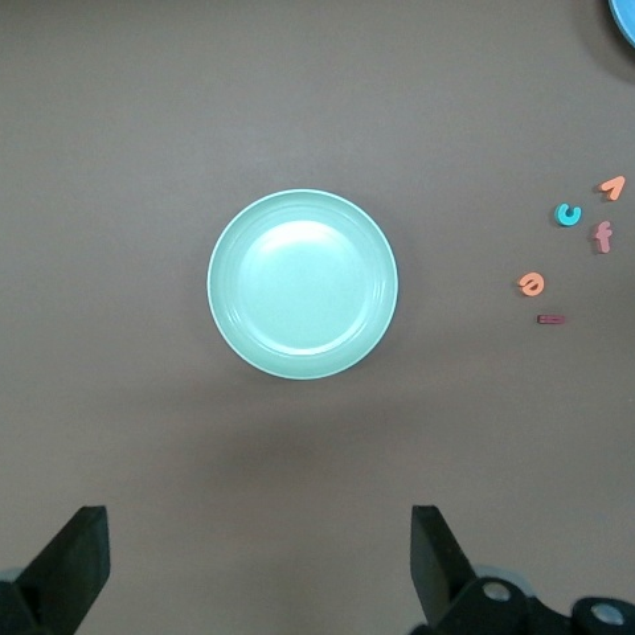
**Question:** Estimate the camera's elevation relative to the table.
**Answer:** around 559 mm

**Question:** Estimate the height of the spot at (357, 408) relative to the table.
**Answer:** around 0 mm

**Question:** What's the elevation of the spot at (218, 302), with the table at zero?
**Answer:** around 17 mm

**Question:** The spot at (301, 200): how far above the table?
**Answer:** around 18 mm

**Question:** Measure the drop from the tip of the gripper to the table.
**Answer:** around 404 mm

